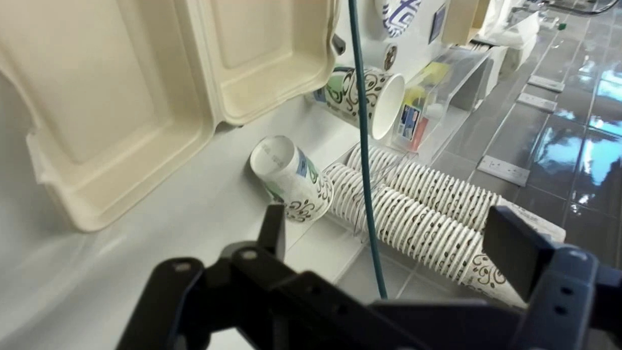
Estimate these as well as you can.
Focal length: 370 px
The spot at (x=311, y=330) — depth? about 82 mm
Verify: the upside-down paper cup @ (x=294, y=180) has smaller depth from the camera than the spot at (x=413, y=128). Write 1 for yes and 0 for no. 1
For this image, determine the depth of the spot at (x=162, y=332). about 82 mm
Please determine whether the spot at (x=59, y=123) is closer to the camera than the spot at (x=88, y=320). Write 1 for yes and 0 for no. 1
Give me the depth of the open beige clamshell container @ (x=125, y=91). about 289 mm
Need depth of the spot at (x=93, y=212) from the camera. about 301 mm
Tell me how far into the scene the spot at (x=607, y=229) sits, measured from the camera. about 802 mm
